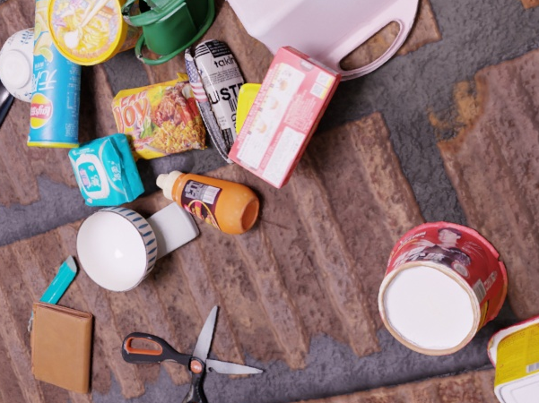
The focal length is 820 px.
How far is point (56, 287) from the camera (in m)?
1.286
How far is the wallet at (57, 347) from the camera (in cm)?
128.8
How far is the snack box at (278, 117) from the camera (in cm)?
95.5
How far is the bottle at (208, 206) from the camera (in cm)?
110.3
